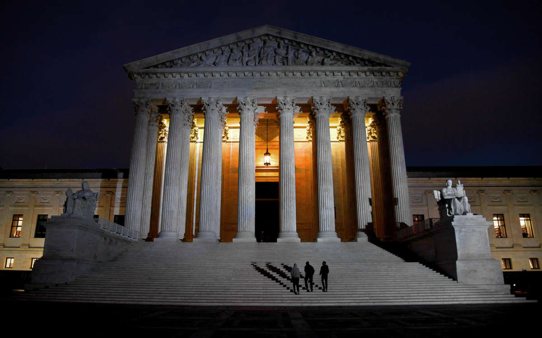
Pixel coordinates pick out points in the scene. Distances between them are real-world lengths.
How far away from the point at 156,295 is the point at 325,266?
7502mm

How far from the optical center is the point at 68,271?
1819 centimetres

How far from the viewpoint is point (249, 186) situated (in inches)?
1086

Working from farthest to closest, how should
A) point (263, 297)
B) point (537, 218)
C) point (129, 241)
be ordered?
1. point (537, 218)
2. point (129, 241)
3. point (263, 297)

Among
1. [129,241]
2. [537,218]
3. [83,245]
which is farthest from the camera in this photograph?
[537,218]

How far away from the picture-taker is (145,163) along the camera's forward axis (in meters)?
29.1

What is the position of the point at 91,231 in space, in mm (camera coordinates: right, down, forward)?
(-9816, 3441, 20016)

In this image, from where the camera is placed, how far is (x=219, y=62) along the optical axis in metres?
30.1

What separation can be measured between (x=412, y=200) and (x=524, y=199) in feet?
36.3

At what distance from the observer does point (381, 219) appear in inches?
1167

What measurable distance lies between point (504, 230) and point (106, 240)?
3510 centimetres

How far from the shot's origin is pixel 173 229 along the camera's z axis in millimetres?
26891

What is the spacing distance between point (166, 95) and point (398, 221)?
20.7m

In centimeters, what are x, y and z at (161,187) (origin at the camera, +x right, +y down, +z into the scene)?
(-937, 163, 3138)

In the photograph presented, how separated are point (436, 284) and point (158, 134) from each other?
25070mm

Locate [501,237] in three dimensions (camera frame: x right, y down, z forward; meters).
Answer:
(22.12, 6.54, 35.03)

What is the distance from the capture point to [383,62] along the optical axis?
29.6 metres

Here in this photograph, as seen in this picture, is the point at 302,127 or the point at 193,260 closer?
the point at 193,260

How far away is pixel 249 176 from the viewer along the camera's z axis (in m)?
27.9

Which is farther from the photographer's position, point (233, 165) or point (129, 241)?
point (233, 165)

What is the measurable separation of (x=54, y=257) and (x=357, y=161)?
20.9 metres

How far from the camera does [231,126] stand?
35.9 metres

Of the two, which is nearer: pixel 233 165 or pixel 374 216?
pixel 374 216
